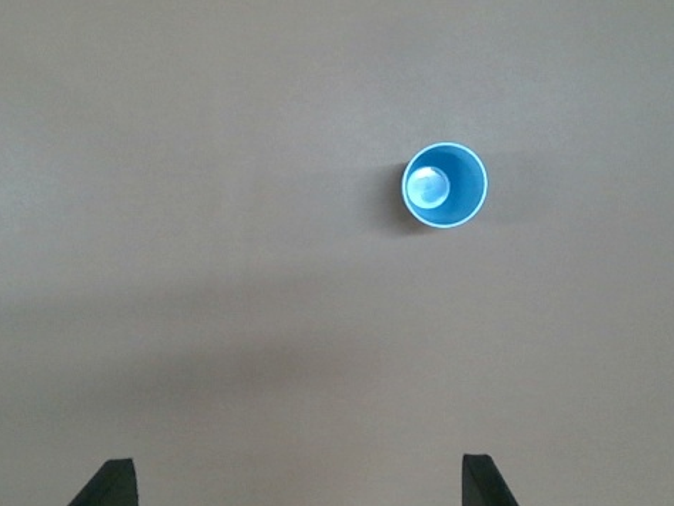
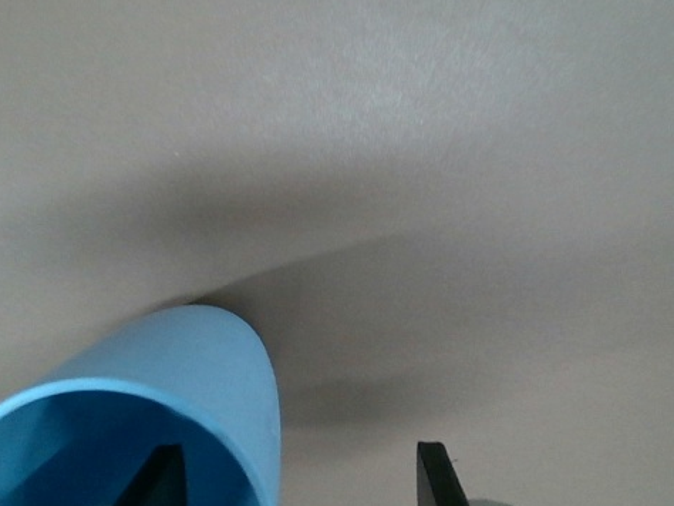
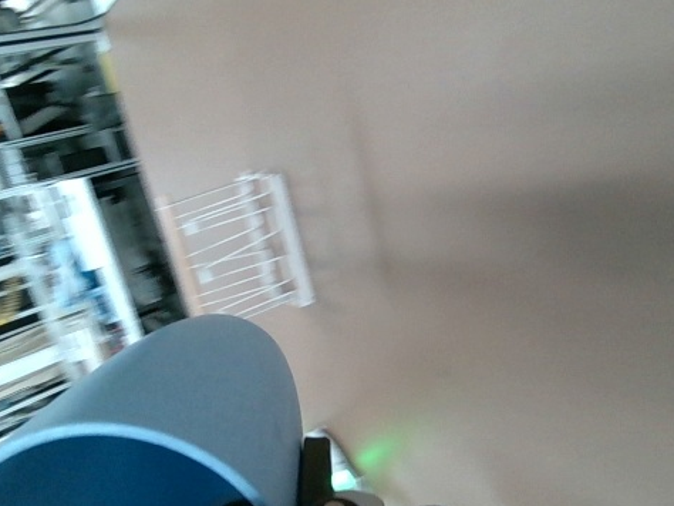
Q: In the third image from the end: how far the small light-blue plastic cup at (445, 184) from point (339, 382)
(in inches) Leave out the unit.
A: 10.1
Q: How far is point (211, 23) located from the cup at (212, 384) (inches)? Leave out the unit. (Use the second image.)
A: 5.4
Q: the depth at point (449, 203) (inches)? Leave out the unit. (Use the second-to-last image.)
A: 8.6
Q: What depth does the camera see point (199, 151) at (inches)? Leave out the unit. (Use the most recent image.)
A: 44.1
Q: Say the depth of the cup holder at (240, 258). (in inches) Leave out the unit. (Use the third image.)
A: 40.4
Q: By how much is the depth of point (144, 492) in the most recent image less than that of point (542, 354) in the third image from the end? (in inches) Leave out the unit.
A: 18.2
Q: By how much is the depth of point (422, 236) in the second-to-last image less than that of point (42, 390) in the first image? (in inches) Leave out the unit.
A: 16.9
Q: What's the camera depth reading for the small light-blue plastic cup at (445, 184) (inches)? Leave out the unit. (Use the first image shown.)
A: 23.9
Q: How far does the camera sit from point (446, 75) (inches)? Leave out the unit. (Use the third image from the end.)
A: 23.9
